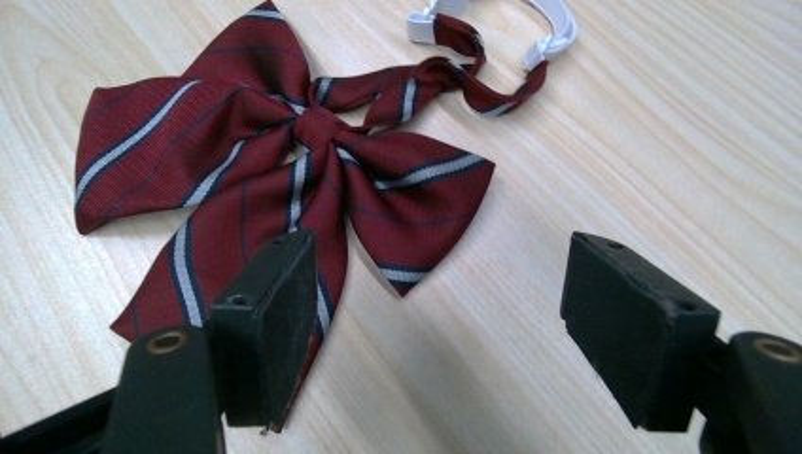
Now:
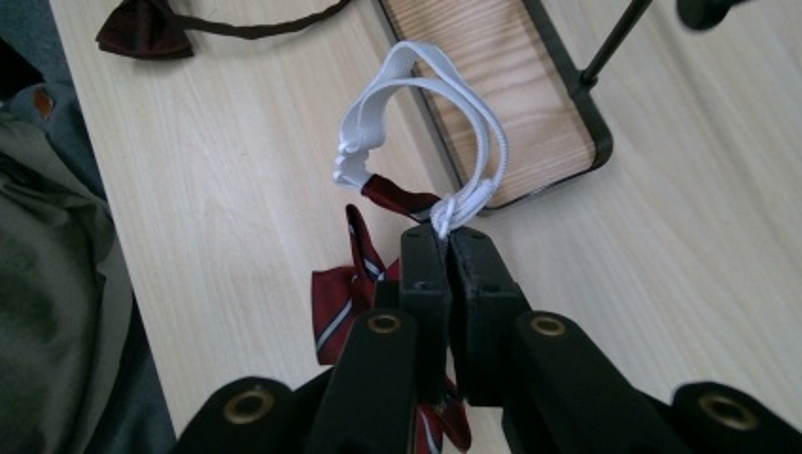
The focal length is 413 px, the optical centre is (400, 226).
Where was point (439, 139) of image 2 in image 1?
out of view
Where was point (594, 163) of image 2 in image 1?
out of view
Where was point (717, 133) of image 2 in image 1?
out of view
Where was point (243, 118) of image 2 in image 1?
out of view
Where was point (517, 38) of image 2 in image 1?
out of view
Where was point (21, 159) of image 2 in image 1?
out of view
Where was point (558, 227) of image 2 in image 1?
out of view
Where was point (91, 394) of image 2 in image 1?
out of view
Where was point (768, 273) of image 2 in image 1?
out of view
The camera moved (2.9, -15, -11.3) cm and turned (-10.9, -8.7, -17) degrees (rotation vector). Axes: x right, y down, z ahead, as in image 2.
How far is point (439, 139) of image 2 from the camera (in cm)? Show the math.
Same point in image 1: out of view, so can't triangulate
Depth by eye ≈ 27.5 cm
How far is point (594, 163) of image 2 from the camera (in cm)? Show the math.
Same point in image 1: out of view, so can't triangulate
Depth by eye ≈ 26.4 cm
